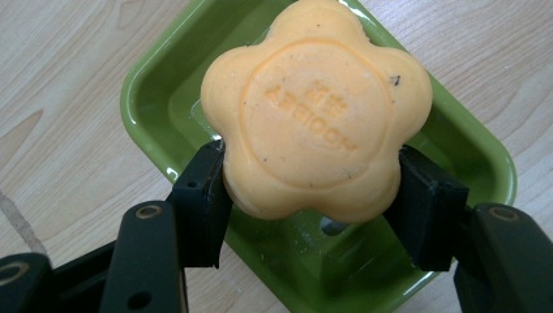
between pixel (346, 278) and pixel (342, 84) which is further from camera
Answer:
pixel (346, 278)
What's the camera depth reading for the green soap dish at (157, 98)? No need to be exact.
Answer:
11 cm
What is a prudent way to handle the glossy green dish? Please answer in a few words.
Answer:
Grip it gently and avoid dropping it.
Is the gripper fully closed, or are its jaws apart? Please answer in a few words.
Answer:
The jaws are apart.
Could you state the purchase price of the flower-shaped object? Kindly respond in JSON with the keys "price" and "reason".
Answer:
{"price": null, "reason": "The price cannot be determined from the photo."}
